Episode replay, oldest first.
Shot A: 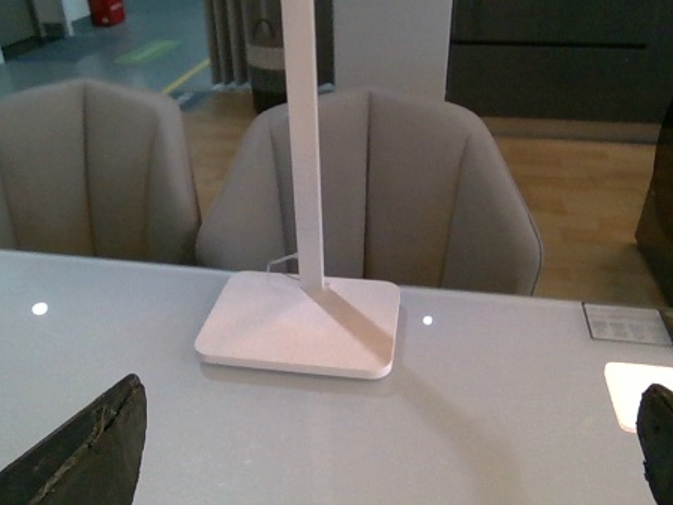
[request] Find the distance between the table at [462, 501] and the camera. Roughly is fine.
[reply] approximately 515 millimetres
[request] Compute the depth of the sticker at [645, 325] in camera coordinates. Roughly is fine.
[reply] approximately 706 millimetres
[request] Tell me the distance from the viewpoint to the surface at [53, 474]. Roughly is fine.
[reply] approximately 74 millimetres
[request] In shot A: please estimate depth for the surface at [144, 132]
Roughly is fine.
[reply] approximately 984 millimetres
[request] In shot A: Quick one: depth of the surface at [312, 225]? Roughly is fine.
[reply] approximately 692 millimetres
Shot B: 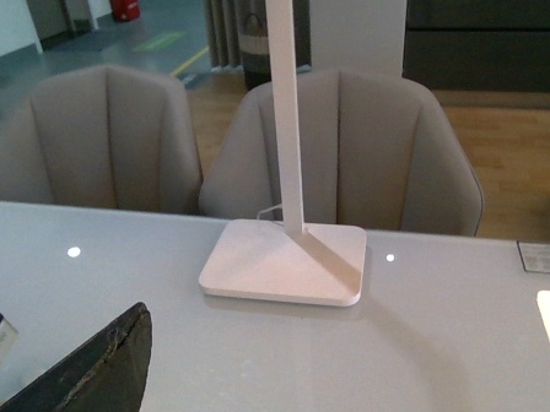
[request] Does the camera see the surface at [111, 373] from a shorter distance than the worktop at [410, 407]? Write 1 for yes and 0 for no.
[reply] 1
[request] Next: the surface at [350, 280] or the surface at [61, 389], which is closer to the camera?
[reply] the surface at [61, 389]
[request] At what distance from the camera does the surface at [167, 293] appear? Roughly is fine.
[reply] approximately 689 millimetres
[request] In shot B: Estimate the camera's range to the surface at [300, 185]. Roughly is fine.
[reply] approximately 689 millimetres
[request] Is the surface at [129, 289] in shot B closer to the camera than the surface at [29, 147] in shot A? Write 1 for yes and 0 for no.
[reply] 1
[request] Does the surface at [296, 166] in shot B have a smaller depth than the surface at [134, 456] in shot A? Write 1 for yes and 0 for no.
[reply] 0
